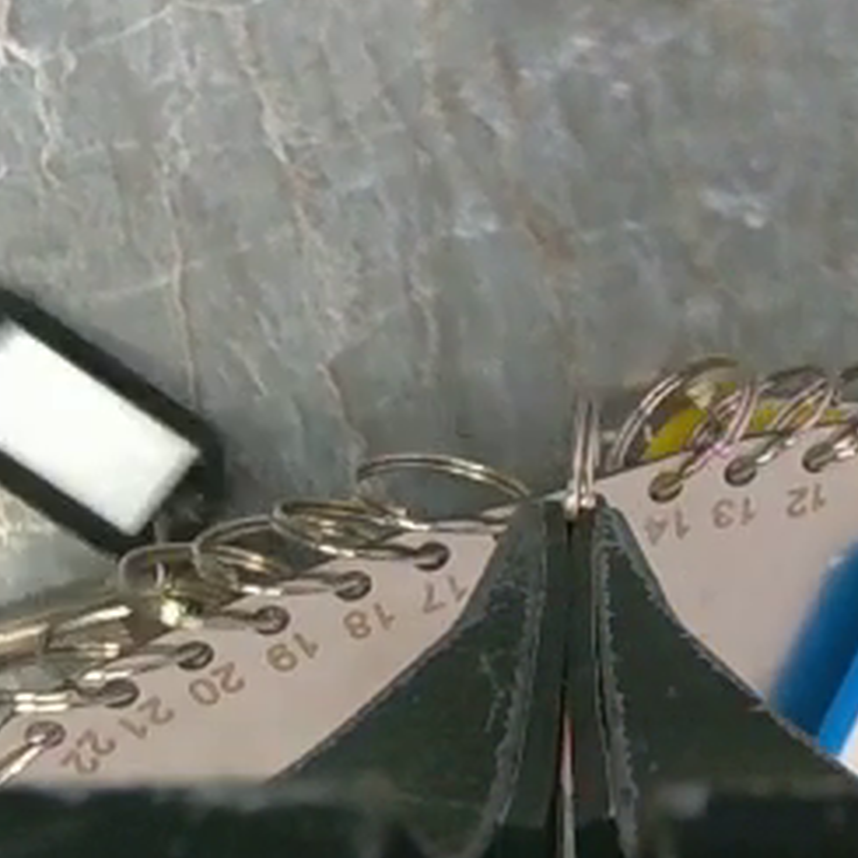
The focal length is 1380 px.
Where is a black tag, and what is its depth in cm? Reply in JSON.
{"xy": [22, 397], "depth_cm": 18.3}
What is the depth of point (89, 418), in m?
0.183
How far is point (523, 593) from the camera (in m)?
0.119
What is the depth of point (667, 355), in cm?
20.5
